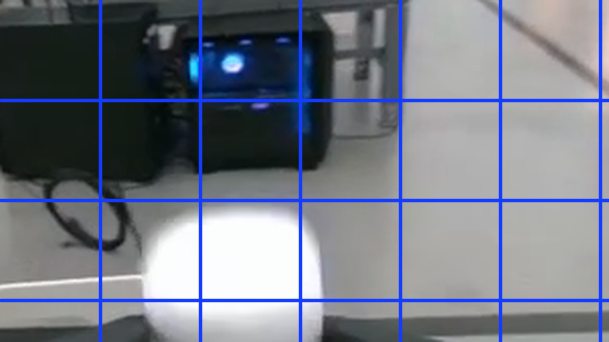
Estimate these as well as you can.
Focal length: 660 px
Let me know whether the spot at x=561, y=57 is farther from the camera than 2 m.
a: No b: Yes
b
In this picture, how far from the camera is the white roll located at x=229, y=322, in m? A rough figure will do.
0.1 m
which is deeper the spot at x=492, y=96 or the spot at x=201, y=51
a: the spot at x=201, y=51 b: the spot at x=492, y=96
b
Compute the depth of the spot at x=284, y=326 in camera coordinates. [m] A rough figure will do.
0.1 m
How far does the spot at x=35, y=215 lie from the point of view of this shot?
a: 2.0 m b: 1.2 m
a
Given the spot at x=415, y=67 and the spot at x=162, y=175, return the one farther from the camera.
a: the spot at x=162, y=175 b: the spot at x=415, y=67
b
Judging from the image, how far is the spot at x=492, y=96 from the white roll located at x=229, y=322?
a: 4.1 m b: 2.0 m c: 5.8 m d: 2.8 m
d
